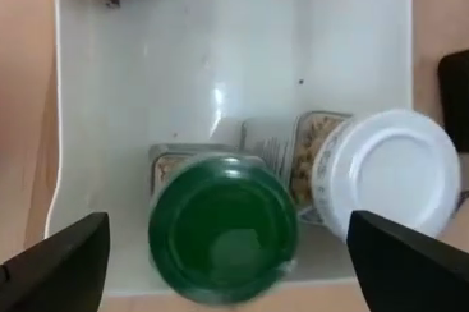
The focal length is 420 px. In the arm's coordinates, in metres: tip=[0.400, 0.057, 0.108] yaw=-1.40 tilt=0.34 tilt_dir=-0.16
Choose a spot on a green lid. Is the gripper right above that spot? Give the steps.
Green lid: at (224, 215)
Going straight down, the gripper lands at: (225, 223)
Error right in the image ≈ 0.000 m
Error up in the image ≈ 0.003 m
Image right, in the arm's axes = (cos(yaw), sin(yaw)) = (cos(-1.40), sin(-1.40)) = (0.170, -0.985)
Image up, in the arm's axes = (-sin(yaw), cos(yaw)) = (0.985, 0.170)
Move = error right × image right + error up × image up = 0.000 × (0.170, -0.985) + 0.003 × (0.985, 0.170) = (0.003, 0.001) m
Target = tip + move = (0.400, 0.057) + (0.003, 0.001) = (0.403, 0.058) m
Length of the move = √(0.003² + 0.001²) = 0.003 m
Lined up (within 0.02 m)? 0.003 < 0.02, so yes
